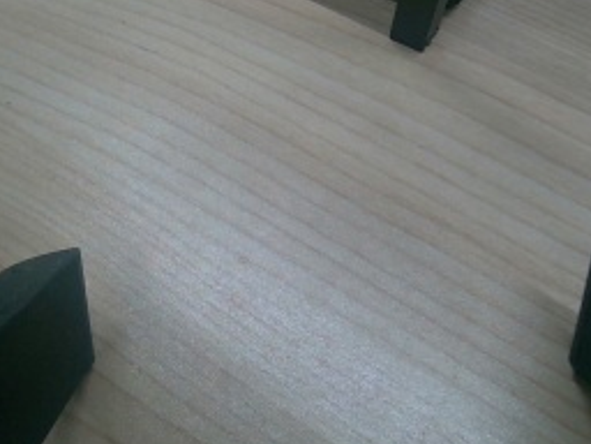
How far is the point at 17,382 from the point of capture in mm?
63

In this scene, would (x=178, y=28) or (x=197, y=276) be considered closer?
(x=197, y=276)

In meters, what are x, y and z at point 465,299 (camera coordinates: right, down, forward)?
(0.035, 0.016, 0.104)

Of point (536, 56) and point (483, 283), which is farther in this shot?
point (536, 56)

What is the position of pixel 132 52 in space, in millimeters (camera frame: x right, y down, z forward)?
(-44, -46, 137)

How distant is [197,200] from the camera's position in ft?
0.38

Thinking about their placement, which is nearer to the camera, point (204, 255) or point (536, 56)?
point (204, 255)

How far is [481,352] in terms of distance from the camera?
0.10 m

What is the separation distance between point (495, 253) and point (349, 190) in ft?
0.11

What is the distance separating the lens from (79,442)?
0.09 meters

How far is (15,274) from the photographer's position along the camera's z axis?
7.2 cm

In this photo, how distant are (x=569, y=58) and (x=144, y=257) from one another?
121 mm

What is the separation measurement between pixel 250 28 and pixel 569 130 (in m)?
0.09

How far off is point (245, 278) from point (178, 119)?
0.05 metres

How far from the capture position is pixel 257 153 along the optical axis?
0.12 m

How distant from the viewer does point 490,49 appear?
0.452 ft

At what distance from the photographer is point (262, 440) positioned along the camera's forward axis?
90 mm

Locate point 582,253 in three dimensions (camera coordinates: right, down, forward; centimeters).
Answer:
(6.2, 0.7, 10.9)

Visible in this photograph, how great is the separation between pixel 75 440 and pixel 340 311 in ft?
0.18

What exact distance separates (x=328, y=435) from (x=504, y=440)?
1.26 inches

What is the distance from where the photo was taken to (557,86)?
132mm
